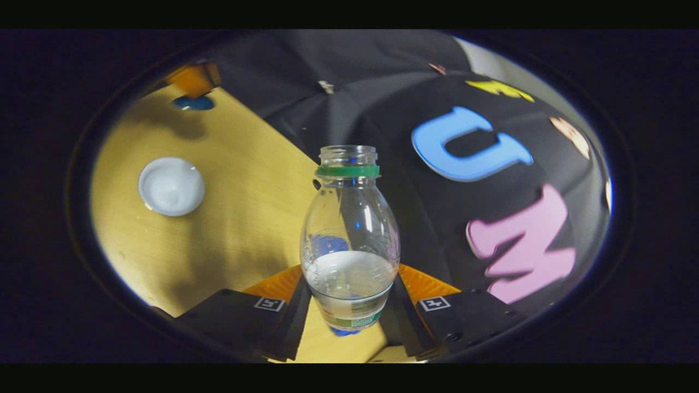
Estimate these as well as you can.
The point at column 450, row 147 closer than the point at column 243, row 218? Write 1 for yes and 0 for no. 0
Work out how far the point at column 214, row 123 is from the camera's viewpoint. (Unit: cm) 22.8 centimetres.
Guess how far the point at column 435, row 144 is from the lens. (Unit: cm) 51.5 centimetres.
